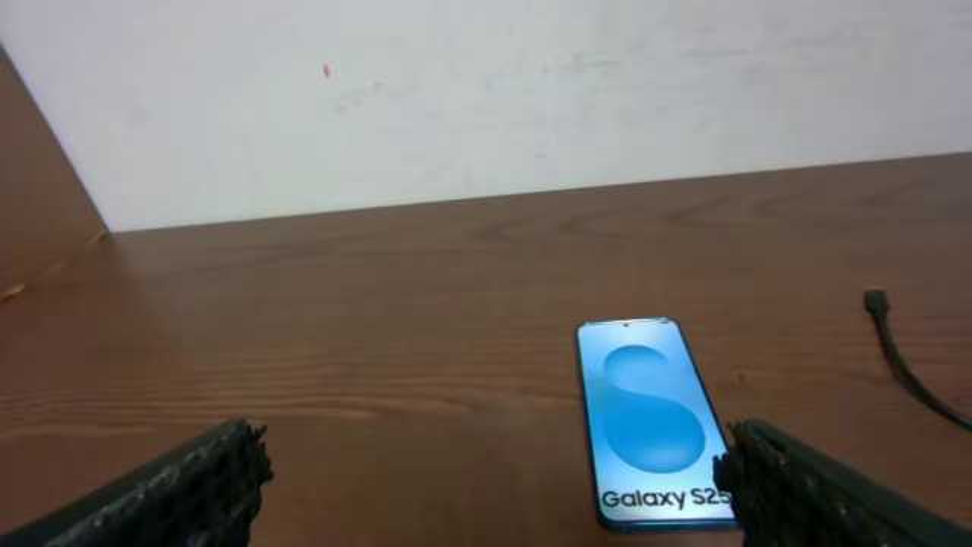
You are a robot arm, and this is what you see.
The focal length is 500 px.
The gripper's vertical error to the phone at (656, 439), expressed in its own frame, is 134 mm down.
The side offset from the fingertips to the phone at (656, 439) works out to 95 mm to the right.
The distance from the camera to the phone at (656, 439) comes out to 277 mm.
